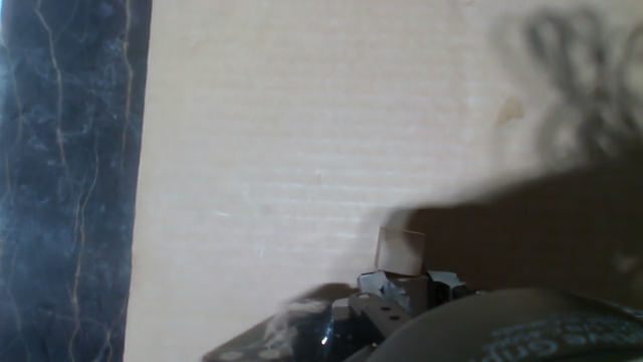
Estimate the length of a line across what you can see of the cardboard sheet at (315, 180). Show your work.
Physical size ≈ 18.0 cm
Edges: (140, 180), (497, 180)
Apparent size = 497 - 140 = 357 px
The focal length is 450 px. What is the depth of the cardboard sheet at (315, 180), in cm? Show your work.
Depth = focal length * physical size / apparent size = 450 * 18.0 / 357 = 22.7 cm
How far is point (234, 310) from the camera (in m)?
0.221
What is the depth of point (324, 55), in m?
0.237
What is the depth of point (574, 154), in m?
0.226
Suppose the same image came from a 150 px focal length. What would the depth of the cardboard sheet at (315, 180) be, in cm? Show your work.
Depth = focal length * physical size / apparent size = 150 * 18.0 / 357 = 7.6 cm
